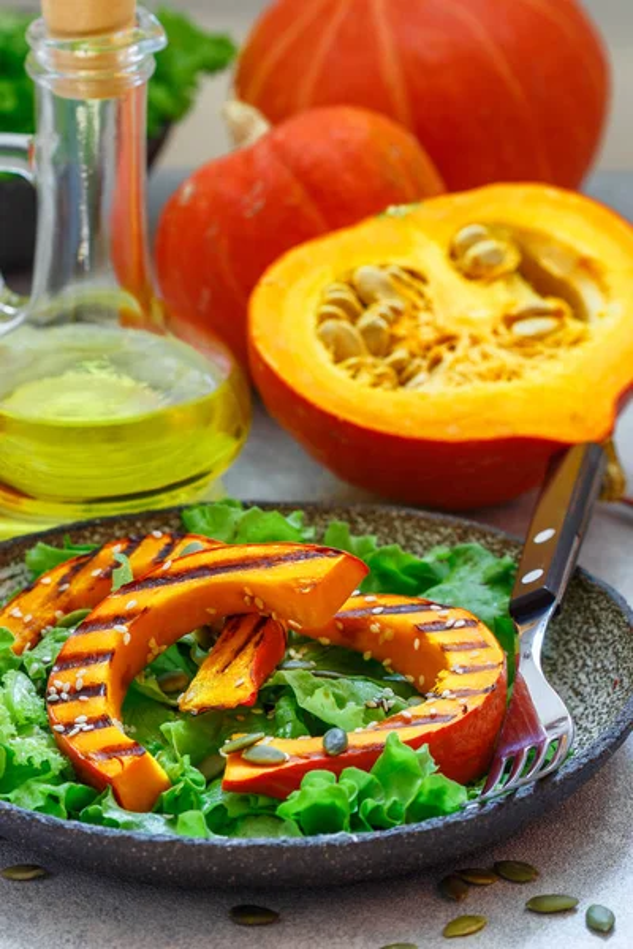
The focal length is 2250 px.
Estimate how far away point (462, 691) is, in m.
0.848
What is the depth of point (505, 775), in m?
0.837
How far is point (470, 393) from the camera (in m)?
1.096
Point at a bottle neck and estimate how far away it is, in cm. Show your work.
Location: (90, 185)
Edge pixels: (90, 321), (100, 40)
Span in the image = √((100 - 90)² + (321 - 40)²) = 281 px
Real span ≈ 13.3 cm
Distance = focal length · real span / span in the image = 2250 · 13.3 / 281 = 106.5 cm
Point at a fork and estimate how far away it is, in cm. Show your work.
Location: (534, 612)
Edge pixels: (515, 790), (578, 445)
Span in the image = √((578 - 515)² + (790 - 445)²) = 351 px
Real span ≈ 14.3 cm
Distance = focal length · real span / span in the image = 2250 · 14.3 / 351 = 91.7 cm
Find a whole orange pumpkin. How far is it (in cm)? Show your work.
Location: (277, 207)
Edge pixels: (163, 287), (397, 125)
Span in the image = √((397 - 163)² + (287 - 125)²) = 285 px
Real span ≈ 15.9 cm
Distance = focal length · real span / span in the image = 2250 · 15.9 / 285 = 125.5 cm
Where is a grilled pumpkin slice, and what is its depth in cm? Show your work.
Location: (159, 627)
Edge pixels: (57, 737), (304, 544)
Span in the image = √((304 - 57)² + (737 - 544)²) = 313 px
Real span ≈ 12.2 cm
Distance = focal length · real span / span in the image = 2250 · 12.2 / 313 = 87.7 cm
